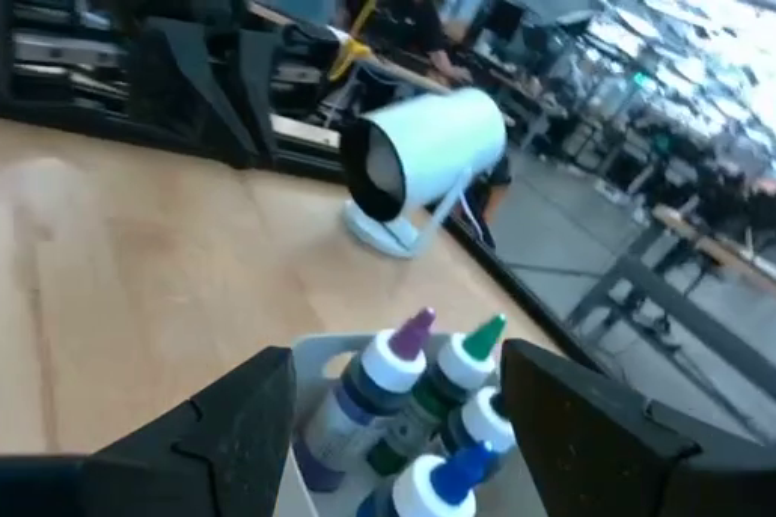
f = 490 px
[request] If the gripper picked up the large white cylinder-shaped lamp, would it bring it closer to the camera or farther from the camera to place it at the blue-capped bottle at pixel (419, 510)?
[reply] Closer
[request] To get to the large white cylinder-shaped lamp, what vertical direction in the photo does the blue-capped bottle need to move in?
[reply] Up
[request] Is the large white cylinder-shaped lamp less than 0.3 m in width?
[reply] Yes
